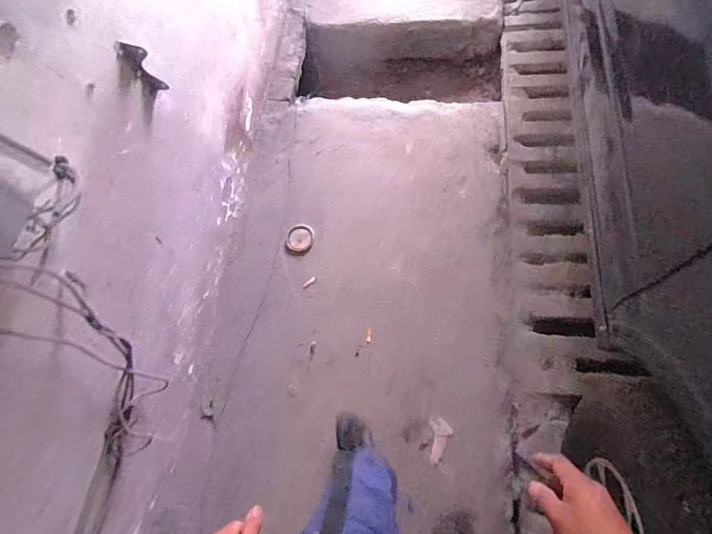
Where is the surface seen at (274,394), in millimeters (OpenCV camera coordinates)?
(-249, 390, 1414)

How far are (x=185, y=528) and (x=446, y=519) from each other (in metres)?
0.706

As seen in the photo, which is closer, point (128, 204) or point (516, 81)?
point (128, 204)

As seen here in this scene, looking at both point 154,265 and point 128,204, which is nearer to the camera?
point 128,204

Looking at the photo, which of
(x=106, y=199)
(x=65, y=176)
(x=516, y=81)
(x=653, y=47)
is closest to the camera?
(x=653, y=47)

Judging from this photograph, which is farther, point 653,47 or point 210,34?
point 210,34

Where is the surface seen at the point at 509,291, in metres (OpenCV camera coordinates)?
(0.508, 0.078, 1.455)

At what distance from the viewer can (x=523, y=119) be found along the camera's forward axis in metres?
1.764

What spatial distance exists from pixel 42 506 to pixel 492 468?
3.411ft

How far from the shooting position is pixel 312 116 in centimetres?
176.2

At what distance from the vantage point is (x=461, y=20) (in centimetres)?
195.9

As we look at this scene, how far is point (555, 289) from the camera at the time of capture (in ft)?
4.659

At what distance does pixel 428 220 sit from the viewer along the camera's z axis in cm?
156.0

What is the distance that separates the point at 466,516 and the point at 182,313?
947mm

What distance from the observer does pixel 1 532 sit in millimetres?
806

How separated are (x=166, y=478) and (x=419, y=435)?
27.82 inches

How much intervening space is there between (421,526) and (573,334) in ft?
2.399

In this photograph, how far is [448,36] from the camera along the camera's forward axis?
78.89 inches

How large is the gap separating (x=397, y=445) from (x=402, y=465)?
0.052 m

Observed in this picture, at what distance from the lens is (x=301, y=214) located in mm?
1606

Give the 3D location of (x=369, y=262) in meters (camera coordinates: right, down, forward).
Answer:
(0.048, -0.021, 1.543)

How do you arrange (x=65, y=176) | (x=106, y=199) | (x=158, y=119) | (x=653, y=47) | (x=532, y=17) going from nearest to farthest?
(x=653, y=47) < (x=65, y=176) < (x=106, y=199) < (x=158, y=119) < (x=532, y=17)

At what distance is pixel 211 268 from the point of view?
1.447 metres
